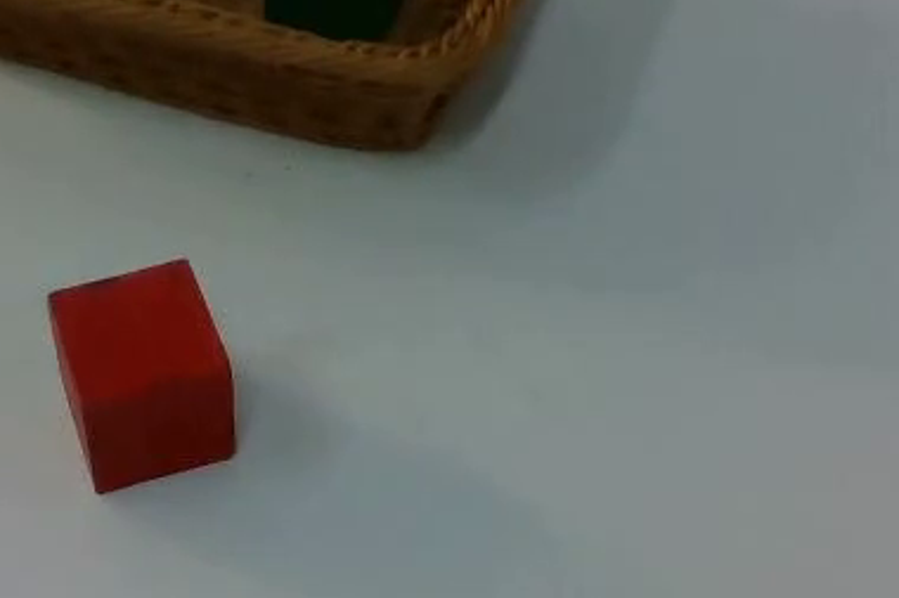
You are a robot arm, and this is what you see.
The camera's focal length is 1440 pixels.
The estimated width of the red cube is five centimetres.
